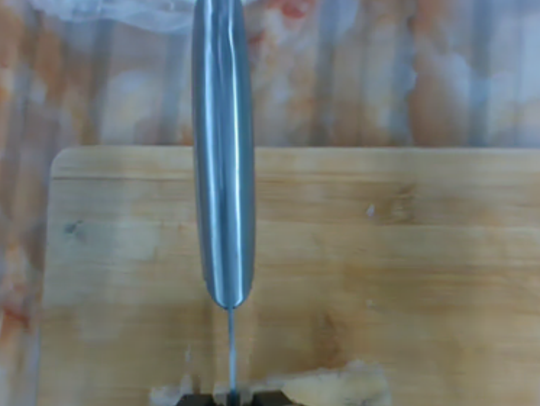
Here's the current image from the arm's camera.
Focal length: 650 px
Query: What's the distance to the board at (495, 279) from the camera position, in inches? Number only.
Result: 12.2
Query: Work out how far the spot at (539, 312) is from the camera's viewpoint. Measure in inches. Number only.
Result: 12.1
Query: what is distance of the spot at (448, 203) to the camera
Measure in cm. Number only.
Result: 31.8
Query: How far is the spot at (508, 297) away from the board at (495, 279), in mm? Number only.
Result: 10
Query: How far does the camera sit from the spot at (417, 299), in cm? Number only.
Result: 30.9
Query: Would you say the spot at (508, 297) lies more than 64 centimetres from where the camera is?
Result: No.
